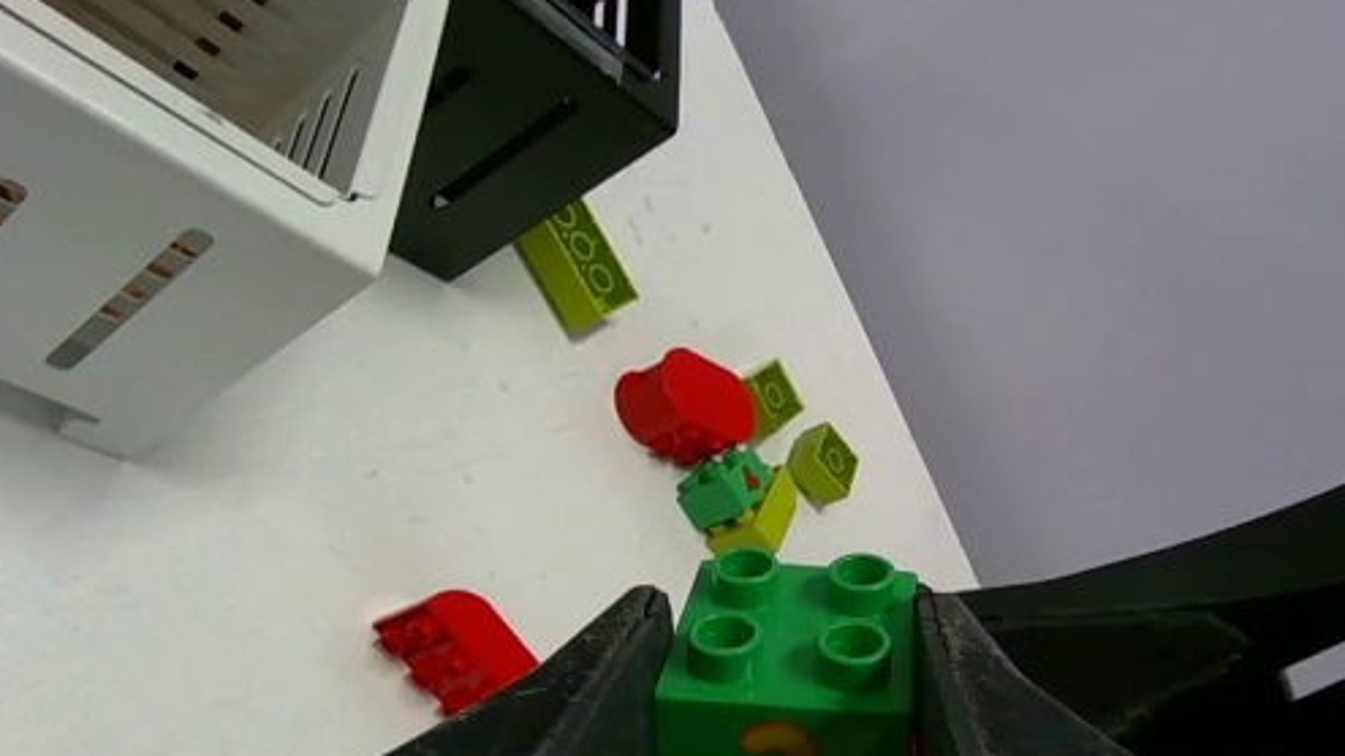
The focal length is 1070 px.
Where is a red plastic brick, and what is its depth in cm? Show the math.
Pixel: (460, 654)
Endpoints: (413, 679), (492, 613)
Size in pixels = √((492 − 413)² + (679 − 613)²) = 103 px
Real size ≈ 3.6 cm
Depth = focal length × real size / size in pixels = 1070 × 3.6 / 103 = 37.4 cm
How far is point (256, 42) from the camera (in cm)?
29.0
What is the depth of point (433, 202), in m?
0.390
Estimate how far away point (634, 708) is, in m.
0.117
